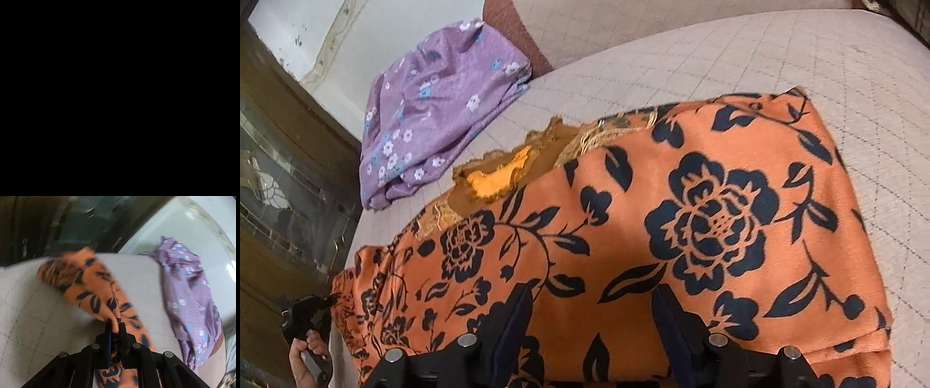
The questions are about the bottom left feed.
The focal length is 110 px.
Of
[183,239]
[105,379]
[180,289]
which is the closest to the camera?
[105,379]

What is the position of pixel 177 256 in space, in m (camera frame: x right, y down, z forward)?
(0.285, -0.173, 0.421)

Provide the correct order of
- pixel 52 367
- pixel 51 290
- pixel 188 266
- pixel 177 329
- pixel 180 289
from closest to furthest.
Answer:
pixel 52 367, pixel 51 290, pixel 177 329, pixel 180 289, pixel 188 266

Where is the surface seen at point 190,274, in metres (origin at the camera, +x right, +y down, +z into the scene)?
(0.341, -0.088, 0.402)

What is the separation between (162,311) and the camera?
0.275m

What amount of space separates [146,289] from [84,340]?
0.210 metres

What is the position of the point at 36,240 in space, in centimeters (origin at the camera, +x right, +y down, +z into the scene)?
(-38.7, -26.0, 34.2)

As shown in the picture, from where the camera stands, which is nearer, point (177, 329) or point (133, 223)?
point (177, 329)

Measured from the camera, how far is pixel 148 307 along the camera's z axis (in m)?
0.242

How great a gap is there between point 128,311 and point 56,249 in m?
0.563

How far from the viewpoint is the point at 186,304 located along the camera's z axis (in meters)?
0.255

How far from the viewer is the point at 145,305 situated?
0.785 ft

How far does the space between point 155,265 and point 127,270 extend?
220 millimetres

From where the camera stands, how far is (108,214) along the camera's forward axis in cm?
47.4

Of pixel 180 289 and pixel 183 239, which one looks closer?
pixel 180 289

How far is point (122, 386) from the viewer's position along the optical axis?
0.085m

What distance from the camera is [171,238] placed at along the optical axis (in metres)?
0.512

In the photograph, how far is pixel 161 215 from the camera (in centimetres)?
59.6

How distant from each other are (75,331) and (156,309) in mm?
214

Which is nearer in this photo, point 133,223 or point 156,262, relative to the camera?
point 156,262

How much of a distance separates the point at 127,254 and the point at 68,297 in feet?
0.859

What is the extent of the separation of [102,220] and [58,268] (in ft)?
1.740

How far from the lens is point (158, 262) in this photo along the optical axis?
443 mm
